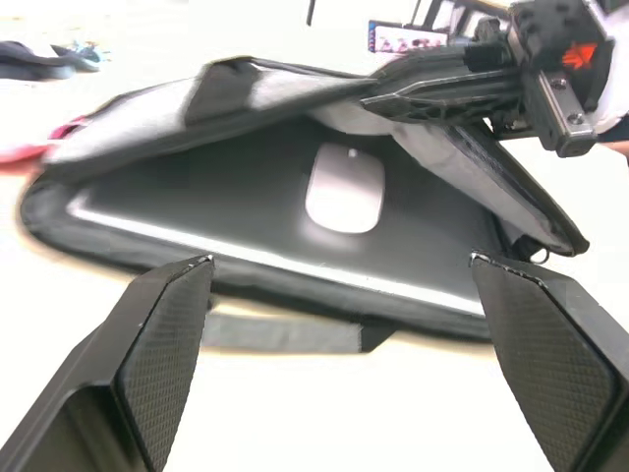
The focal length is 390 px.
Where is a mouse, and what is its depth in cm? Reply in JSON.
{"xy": [344, 190], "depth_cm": 30.4}
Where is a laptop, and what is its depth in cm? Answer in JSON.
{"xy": [296, 266], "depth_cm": 25.1}
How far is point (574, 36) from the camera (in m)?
0.183
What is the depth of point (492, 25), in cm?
21.8
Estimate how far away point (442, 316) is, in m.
0.249
